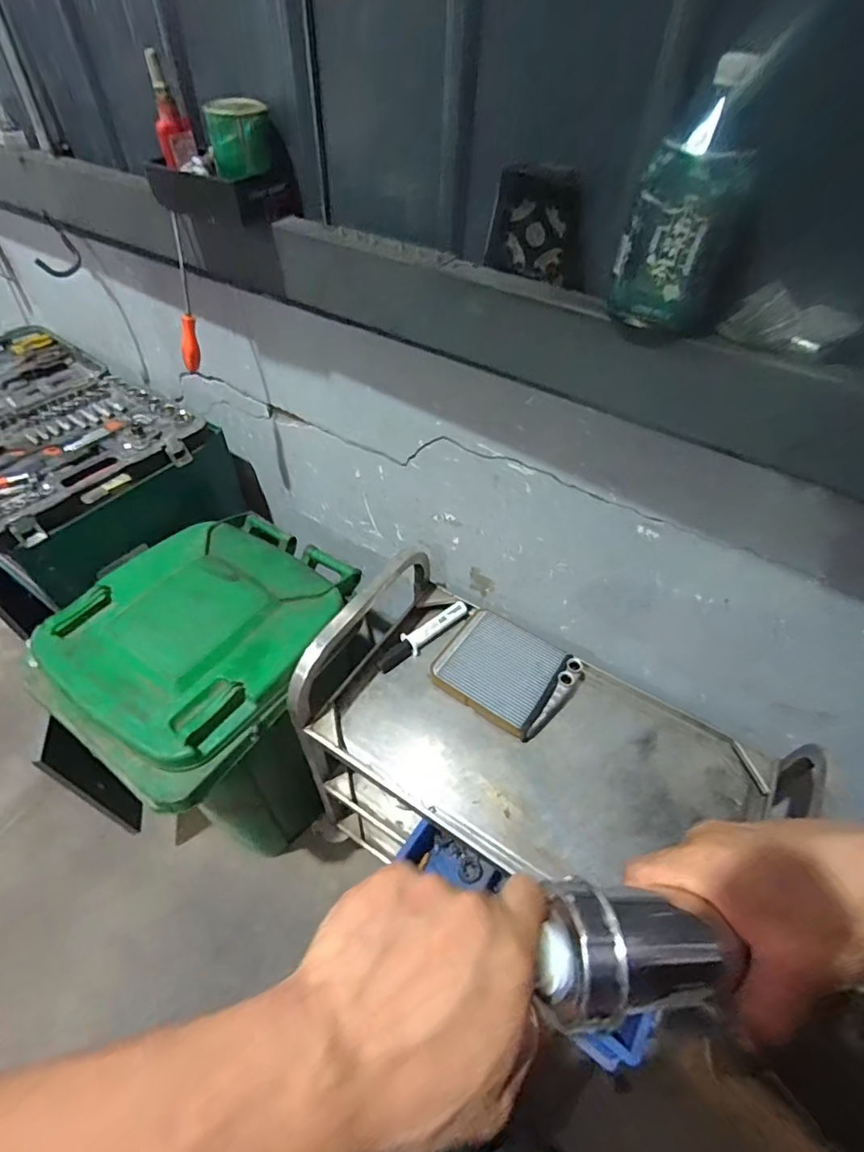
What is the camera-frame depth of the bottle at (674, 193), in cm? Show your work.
Edges: (743, 51), (643, 329)
Physical span parallel to the image plane: about 27.3 cm
Apparent span = sqrt((743 - 643)^2 + (329 - 51)^2) = 295 px
Focal length: about 520 px
Distance from the camera = focal length * physical span / apparent span = 520 * 27.3 / 295 = 48.1 cm
